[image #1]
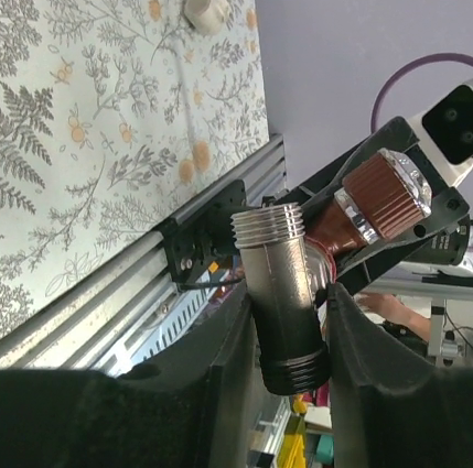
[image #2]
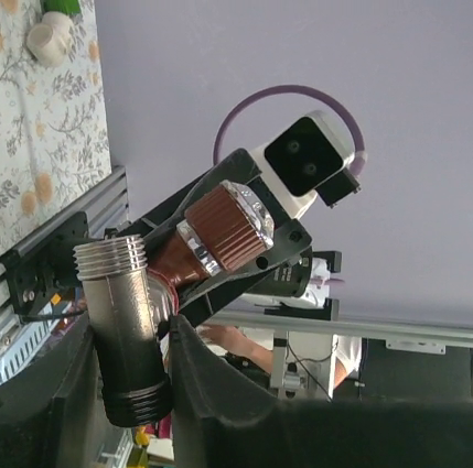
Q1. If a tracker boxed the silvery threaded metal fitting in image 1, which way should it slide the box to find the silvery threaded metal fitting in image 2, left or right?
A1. left

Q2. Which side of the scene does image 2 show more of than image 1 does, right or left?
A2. right

